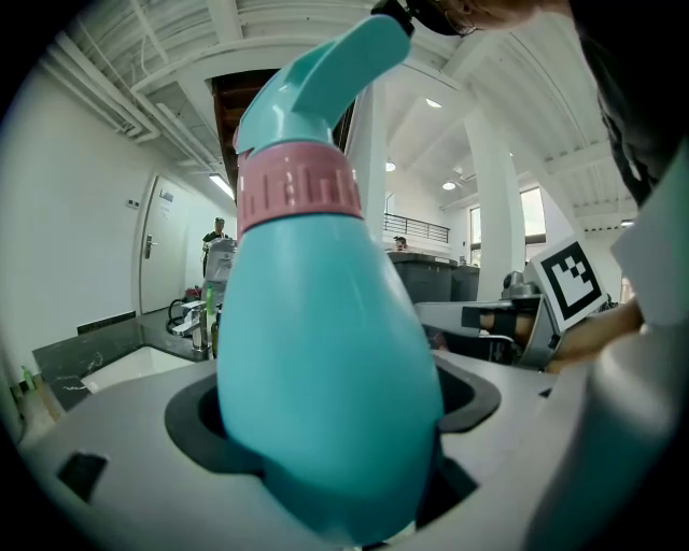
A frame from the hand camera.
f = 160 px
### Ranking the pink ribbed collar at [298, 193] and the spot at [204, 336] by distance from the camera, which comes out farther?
Probably the spot at [204, 336].

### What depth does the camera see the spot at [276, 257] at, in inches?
The depth is 1.9 in.

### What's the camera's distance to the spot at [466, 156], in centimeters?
It's 426.0 cm away.

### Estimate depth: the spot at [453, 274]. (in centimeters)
Somewhere near 125.6 cm.

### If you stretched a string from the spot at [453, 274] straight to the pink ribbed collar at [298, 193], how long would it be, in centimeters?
Straight line: 153.9 cm.

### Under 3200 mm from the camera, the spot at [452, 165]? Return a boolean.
False

